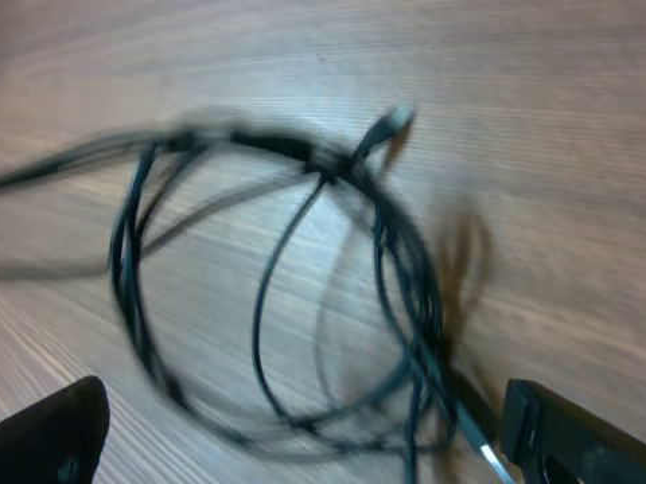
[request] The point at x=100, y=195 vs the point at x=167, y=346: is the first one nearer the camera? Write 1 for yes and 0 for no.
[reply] 0
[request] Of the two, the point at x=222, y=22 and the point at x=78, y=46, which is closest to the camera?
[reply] the point at x=222, y=22
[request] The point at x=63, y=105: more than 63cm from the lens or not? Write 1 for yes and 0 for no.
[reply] 0
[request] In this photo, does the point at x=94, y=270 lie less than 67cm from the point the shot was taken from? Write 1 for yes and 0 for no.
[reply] 1
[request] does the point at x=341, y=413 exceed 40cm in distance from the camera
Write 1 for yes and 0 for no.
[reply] 0
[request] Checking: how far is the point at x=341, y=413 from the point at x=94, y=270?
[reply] 22.9cm
